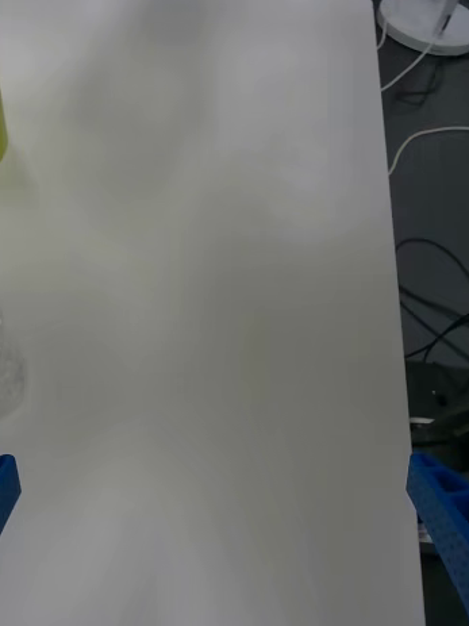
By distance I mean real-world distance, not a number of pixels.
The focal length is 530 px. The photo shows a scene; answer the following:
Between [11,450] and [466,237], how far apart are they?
62.83 inches

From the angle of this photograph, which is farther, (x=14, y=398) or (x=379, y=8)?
(x=379, y=8)

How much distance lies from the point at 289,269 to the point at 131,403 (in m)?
0.210

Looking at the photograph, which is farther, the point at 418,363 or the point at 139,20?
the point at 418,363

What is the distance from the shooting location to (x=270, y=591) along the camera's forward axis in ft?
1.223

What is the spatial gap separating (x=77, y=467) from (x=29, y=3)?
0.698m

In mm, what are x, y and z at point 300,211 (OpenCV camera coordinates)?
(73, -111, 587)

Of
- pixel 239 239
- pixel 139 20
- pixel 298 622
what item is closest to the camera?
pixel 298 622

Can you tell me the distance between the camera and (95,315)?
0.481 metres

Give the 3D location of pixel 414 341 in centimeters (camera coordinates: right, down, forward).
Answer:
(48.1, 7.6, 143.6)

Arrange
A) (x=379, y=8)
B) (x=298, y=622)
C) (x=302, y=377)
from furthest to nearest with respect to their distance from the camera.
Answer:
(x=379, y=8) → (x=302, y=377) → (x=298, y=622)

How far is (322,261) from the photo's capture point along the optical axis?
55.1 centimetres

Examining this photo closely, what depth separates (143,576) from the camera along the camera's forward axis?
36.7cm

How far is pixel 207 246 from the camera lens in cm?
54.2

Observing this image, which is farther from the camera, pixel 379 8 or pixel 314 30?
pixel 379 8

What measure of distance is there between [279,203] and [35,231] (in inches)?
10.22

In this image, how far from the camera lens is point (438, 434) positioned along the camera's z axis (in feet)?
2.666

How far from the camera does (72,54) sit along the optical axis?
702mm

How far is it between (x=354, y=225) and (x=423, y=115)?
166.9cm

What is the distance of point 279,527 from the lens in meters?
0.397

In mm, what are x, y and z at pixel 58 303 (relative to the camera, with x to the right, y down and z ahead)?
(-161, -9, 483)

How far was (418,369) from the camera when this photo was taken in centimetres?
114.1

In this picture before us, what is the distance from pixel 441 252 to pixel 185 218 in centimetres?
126.8
